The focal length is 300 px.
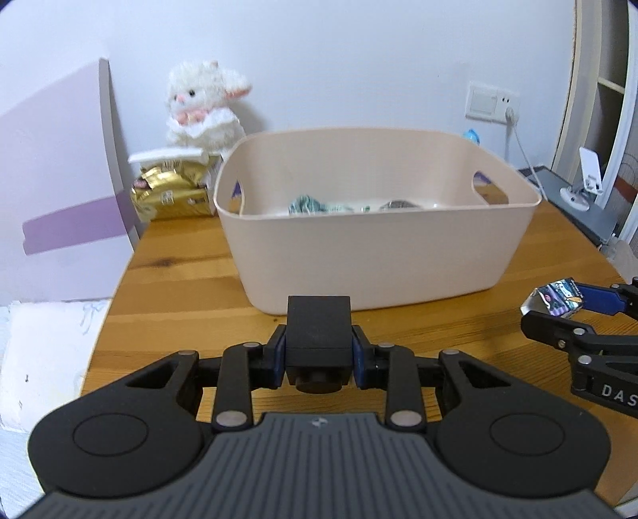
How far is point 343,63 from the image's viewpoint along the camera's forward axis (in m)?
0.51

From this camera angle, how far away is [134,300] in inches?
11.83

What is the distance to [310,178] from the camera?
389 mm

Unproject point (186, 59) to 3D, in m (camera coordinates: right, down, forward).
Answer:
(-0.271, -0.402, 0.452)

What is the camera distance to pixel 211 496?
0.04 metres

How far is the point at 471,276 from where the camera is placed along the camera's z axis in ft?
0.85

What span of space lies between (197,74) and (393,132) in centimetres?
34.2

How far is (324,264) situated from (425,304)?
0.420ft

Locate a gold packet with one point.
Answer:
[172,192]

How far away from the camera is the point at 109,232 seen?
0.54m

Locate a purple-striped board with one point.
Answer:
(60, 180)

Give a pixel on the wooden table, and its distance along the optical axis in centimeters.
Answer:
[168, 280], 32.5 centimeters

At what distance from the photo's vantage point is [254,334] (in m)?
0.27

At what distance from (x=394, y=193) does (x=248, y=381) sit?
38.4cm

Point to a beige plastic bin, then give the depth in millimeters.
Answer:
[374, 256], 224 millimeters

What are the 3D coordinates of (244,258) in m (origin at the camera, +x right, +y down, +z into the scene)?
(-0.059, -0.002, 0.227)

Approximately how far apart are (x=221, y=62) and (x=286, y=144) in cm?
31.4

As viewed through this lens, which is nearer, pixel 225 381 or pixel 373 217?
pixel 225 381

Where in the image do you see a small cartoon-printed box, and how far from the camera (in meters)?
(554, 298), 0.151 meters

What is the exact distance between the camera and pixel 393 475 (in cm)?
4.3

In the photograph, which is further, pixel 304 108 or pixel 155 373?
pixel 304 108

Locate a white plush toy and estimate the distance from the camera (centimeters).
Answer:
(203,104), 43.0 centimeters
